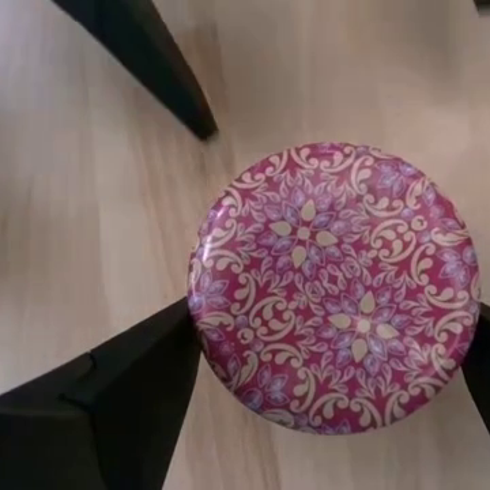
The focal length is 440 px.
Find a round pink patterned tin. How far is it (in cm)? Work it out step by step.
Location: (335, 272)
Endpoints: (333, 143), (333, 433)
Span in the image = 433 - 143 = 290 px
Physical span ≈ 5.7 cm
Distance = focal length × physical span / span in the image = 440 × 5.7 / 290 = 8.6 cm
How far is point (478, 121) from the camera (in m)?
0.13
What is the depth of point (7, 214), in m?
0.14
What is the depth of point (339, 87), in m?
0.14
